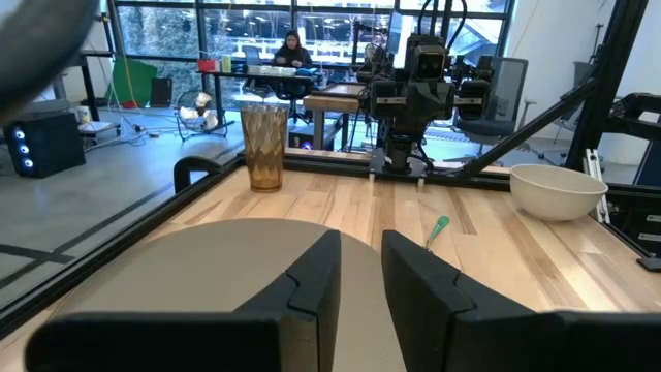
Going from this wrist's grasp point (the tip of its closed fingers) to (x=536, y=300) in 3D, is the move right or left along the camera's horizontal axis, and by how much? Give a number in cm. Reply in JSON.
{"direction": "right", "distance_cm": 23.4}

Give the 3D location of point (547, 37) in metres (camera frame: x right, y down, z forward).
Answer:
(2.399, -1.687, 3.686)

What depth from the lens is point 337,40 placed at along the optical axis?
4.122 meters

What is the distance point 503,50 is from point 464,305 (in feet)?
15.413

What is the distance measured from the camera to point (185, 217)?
54.8cm

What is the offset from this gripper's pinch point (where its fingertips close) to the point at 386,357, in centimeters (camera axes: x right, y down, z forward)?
(4.1, 13.8, 20.3)

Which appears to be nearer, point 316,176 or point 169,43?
point 316,176

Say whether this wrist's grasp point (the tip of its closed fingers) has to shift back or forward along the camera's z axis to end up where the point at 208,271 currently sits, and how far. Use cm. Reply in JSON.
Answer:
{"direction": "forward", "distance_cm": 30.7}

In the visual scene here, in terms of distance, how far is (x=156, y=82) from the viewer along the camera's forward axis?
15.171 ft

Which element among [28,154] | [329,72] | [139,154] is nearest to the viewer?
[28,154]

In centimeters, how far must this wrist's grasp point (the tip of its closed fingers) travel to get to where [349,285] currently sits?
30.5

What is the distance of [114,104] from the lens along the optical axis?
179.92 inches

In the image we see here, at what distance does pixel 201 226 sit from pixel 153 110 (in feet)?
16.407

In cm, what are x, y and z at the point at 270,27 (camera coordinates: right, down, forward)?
(-79.3, -205.1, 422.1)

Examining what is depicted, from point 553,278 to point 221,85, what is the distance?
14.791 feet

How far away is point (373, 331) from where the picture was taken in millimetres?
341

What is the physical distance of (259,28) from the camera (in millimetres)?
4243

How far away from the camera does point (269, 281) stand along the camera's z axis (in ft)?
1.331

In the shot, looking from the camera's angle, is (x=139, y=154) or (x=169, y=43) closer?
(x=139, y=154)

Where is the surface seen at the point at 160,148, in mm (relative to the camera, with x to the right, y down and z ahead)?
(-1892, -450, 3661)

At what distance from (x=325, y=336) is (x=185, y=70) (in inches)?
204.50

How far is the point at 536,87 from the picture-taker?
12.648 ft

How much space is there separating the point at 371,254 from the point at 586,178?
0.452 m

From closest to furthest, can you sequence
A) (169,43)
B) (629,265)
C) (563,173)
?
(629,265) → (563,173) → (169,43)

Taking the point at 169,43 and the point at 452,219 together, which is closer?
the point at 452,219

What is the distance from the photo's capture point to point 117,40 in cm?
450.7

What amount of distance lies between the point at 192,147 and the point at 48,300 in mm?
3604
